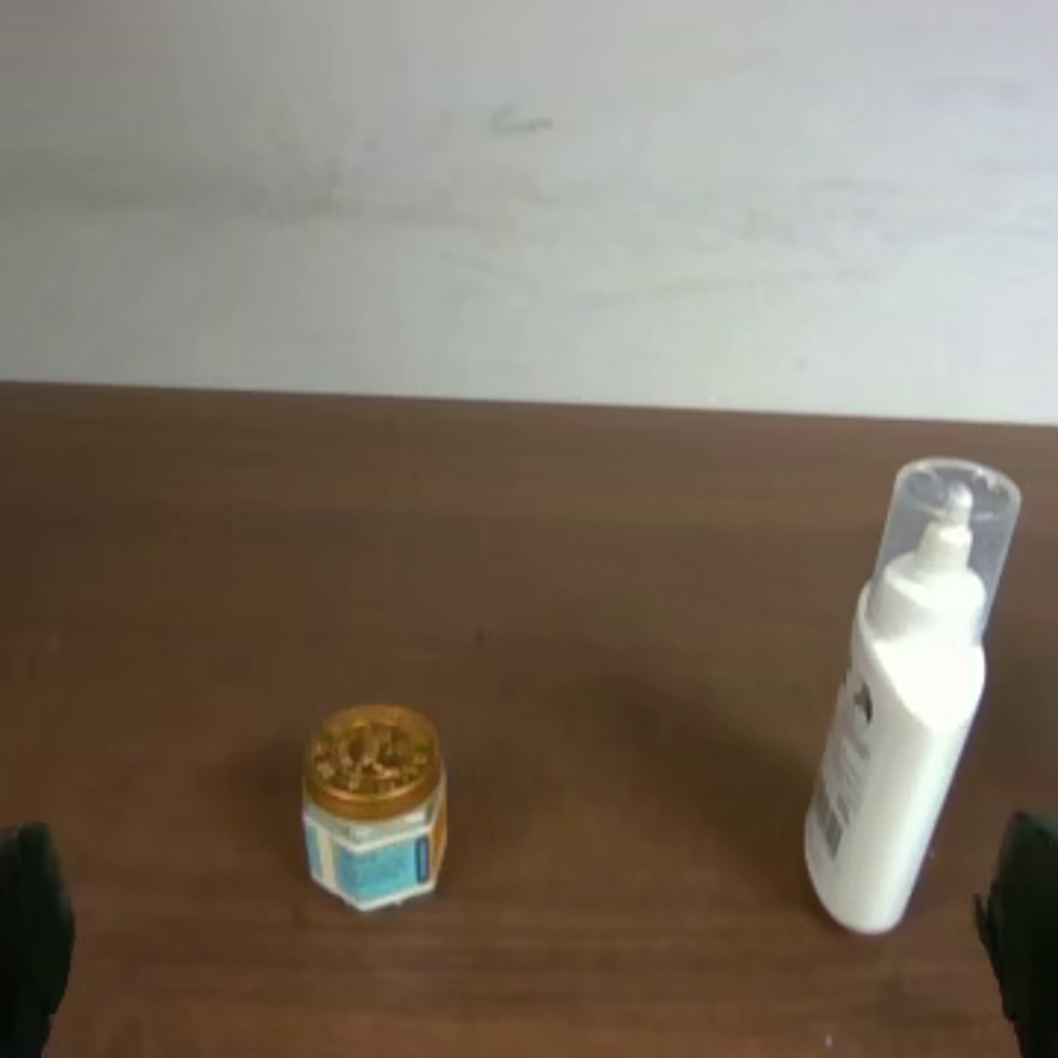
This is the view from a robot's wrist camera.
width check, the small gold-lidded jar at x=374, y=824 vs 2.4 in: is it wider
no
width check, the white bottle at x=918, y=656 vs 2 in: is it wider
no
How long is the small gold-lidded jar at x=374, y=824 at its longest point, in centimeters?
6.0 cm
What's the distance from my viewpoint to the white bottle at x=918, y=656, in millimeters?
239 mm
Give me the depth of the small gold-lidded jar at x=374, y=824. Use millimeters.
266 mm
